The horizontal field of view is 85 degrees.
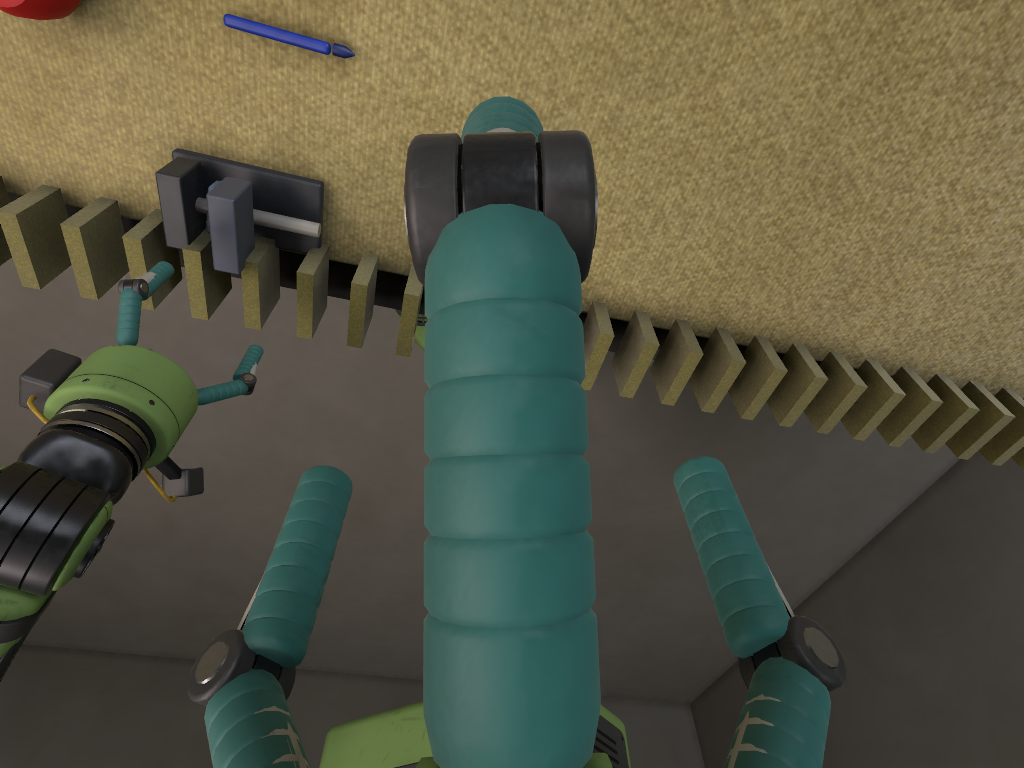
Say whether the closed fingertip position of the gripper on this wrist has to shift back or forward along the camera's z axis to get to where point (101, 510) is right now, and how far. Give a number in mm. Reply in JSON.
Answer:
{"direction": "forward", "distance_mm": 203}

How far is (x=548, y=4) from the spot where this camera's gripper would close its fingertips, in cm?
46.5

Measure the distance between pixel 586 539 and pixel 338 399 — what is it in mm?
1873

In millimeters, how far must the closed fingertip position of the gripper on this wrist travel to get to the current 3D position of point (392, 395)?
1729

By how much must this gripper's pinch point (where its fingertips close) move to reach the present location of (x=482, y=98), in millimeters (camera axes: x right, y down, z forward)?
(-27, -266, 380)

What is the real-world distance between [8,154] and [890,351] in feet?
3.284

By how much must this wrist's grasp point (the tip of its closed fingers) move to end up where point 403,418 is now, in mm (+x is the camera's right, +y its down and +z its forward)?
(-368, 115, 1750)

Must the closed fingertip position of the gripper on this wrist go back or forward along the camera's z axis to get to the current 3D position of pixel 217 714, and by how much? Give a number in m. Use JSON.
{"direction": "back", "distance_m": 0.032}

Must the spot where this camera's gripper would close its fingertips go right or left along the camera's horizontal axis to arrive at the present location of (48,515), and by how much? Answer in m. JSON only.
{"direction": "left", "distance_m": 0.261}

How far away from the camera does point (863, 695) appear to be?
2.272 metres

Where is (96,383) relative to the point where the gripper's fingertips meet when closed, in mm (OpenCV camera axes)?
(-281, -2, 243)

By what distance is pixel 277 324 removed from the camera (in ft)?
5.364

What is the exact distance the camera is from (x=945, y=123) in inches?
20.95

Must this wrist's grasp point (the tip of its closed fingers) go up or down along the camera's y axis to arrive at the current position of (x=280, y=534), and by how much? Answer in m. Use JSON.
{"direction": "down", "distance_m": 0.034}

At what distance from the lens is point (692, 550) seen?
7.881 ft

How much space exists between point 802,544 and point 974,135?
221.6 centimetres

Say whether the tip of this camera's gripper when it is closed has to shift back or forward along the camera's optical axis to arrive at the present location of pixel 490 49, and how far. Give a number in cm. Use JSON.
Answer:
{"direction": "forward", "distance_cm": 35.5}

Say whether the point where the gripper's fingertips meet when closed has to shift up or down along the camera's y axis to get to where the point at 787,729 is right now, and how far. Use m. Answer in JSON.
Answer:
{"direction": "down", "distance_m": 0.056}

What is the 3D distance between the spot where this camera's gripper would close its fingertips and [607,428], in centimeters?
183.0

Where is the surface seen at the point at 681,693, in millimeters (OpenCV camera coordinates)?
(1027, 1875, 3360)
